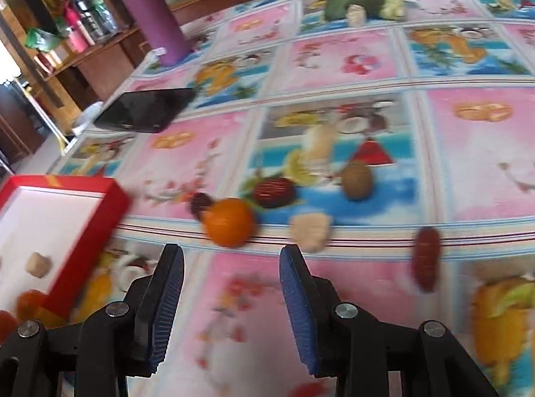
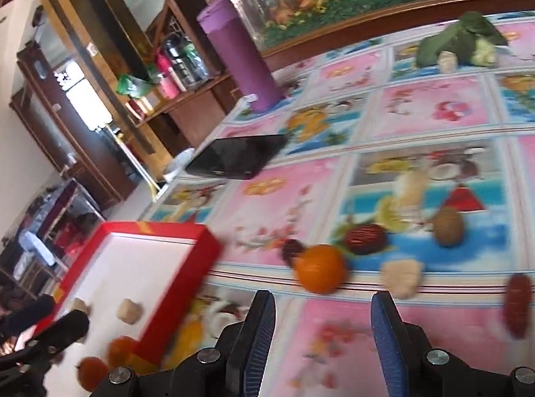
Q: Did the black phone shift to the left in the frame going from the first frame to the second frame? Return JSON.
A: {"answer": "no"}
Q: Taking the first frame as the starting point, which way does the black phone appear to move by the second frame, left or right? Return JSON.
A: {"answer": "right"}
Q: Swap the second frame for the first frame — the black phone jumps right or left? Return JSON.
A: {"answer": "left"}
